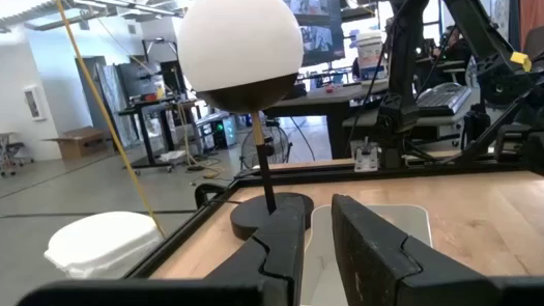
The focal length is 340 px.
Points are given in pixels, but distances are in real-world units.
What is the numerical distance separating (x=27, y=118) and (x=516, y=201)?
6.776 m

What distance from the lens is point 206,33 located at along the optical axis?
0.473 m

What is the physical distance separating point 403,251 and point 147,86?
5.314 meters

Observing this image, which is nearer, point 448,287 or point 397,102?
point 448,287

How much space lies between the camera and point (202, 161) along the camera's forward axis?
174.83 inches

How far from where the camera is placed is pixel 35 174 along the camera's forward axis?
203.98 inches

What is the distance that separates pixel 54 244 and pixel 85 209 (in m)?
2.427

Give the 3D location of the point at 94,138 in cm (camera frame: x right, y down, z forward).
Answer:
(-297.6, -24.8, 572.1)

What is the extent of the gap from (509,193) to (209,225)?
21.16 inches

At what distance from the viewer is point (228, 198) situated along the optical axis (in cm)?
75.9

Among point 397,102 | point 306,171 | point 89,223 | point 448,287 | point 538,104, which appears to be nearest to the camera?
point 448,287

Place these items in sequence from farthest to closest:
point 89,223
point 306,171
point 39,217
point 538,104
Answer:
point 39,217 → point 89,223 → point 306,171 → point 538,104

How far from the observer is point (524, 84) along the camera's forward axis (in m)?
0.473

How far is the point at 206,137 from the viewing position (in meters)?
4.914

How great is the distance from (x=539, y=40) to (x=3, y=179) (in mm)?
6941

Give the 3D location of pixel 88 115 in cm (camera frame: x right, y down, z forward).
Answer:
(-330.4, -67.7, 612.6)

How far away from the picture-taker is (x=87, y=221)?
1.451m

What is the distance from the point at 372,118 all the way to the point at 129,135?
511.0 cm

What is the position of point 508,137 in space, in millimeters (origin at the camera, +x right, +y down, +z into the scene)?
(314, -21, 431)

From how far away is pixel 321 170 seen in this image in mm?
826

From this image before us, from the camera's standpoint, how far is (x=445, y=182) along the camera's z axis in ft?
2.147

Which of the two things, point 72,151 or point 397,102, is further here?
point 72,151

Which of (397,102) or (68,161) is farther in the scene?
(68,161)
